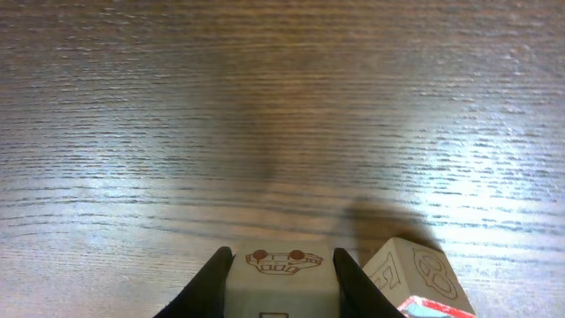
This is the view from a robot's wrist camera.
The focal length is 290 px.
Which one is more distant from the lens: the spot at pixel [86, 258] or the spot at pixel [440, 221]? -> spot at pixel [86, 258]
How far does the camera sit from the spot at pixel [32, 124], in inches? Number only. -> 4.7
Of the spot at pixel [152, 235] and the spot at pixel [139, 132], which sits deeper in the scene? -> spot at pixel [152, 235]
At what distance from the camera does the spot at pixel [257, 233] appear, in inches? Number only. -> 5.5
From this vantage point, how far off is the spot at pixel [26, 138], in inches? Number only. -> 4.8
